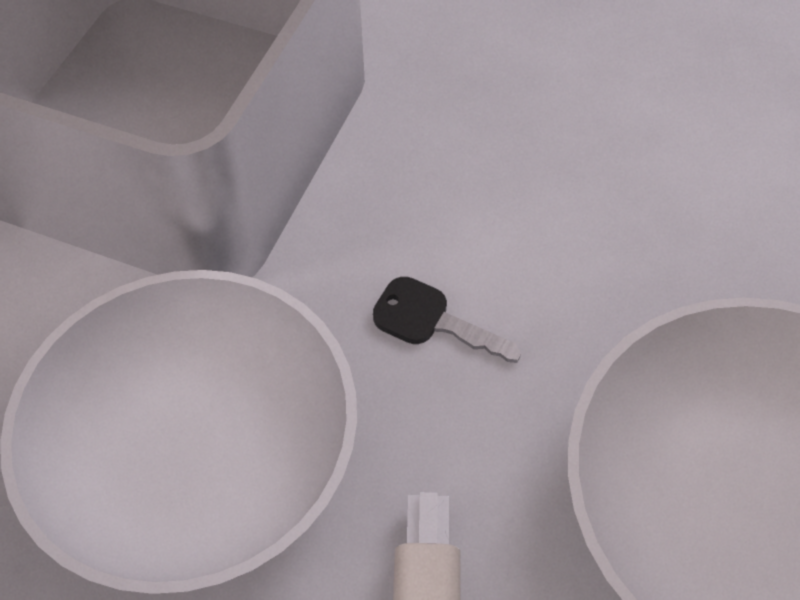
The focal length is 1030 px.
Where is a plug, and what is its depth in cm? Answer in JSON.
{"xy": [427, 553], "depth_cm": 27.9}
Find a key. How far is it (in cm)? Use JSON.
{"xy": [432, 317], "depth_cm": 33.0}
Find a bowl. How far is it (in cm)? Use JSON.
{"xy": [178, 431], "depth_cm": 30.9}
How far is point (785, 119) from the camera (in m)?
0.377
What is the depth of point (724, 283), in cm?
33.9
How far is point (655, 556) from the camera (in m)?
0.285
